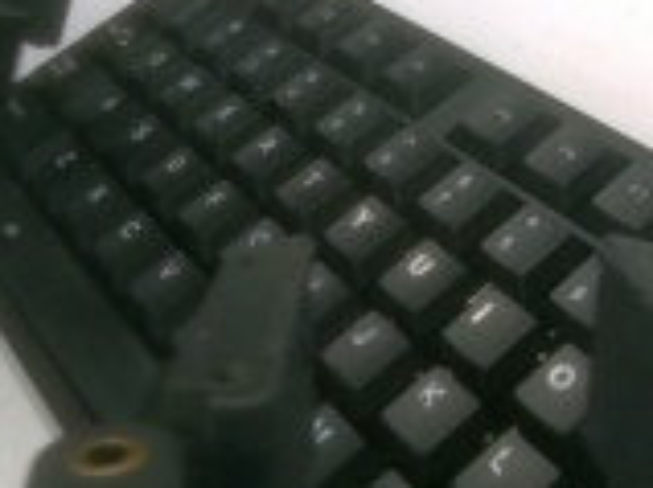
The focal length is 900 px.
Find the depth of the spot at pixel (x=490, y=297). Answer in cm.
about 16.6 cm
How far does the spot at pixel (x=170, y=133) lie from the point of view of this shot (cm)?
about 22.8 cm
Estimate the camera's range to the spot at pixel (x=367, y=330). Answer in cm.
about 17.1 cm
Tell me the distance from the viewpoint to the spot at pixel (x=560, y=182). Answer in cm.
about 17.8 cm
